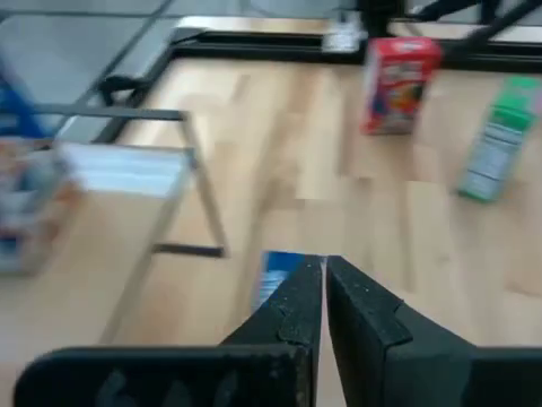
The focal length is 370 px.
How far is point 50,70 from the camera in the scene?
243.4cm

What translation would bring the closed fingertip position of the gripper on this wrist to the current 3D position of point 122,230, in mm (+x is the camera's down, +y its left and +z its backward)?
(-3, 111, -131)

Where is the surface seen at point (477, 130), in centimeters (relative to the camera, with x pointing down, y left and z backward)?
(-10.4, -29.3, -50.3)

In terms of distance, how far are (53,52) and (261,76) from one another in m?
2.597

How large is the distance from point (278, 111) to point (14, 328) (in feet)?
1.447

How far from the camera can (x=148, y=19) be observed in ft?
9.428

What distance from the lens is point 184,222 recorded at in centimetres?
43.0

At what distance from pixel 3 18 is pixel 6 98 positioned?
12.188ft

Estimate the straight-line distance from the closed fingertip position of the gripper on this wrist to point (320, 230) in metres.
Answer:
0.303

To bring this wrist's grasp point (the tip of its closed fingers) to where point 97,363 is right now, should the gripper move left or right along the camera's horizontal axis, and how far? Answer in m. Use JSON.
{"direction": "left", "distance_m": 0.033}

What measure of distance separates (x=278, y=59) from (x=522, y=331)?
0.552 m

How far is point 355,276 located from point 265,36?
68.9 centimetres

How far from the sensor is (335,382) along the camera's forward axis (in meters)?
0.302

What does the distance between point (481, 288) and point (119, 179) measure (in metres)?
0.341

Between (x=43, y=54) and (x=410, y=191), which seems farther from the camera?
(x=43, y=54)

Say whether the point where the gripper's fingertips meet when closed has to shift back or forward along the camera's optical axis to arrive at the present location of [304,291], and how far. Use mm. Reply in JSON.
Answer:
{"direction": "back", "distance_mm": 29}

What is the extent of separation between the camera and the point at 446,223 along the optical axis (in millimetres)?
401

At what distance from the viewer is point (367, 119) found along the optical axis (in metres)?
0.491

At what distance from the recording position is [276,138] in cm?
51.9

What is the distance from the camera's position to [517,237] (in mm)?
382

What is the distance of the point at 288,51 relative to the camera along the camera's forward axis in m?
0.648

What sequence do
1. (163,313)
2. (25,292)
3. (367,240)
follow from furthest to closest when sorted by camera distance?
(367,240), (163,313), (25,292)

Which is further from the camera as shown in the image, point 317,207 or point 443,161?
point 443,161

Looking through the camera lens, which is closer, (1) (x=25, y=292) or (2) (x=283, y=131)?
(1) (x=25, y=292)

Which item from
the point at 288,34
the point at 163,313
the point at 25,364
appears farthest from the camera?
the point at 288,34

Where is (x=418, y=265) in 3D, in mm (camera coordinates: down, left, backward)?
(64, -153, -369)

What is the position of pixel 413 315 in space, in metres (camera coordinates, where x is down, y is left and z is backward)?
(0.021, -0.027, -0.067)
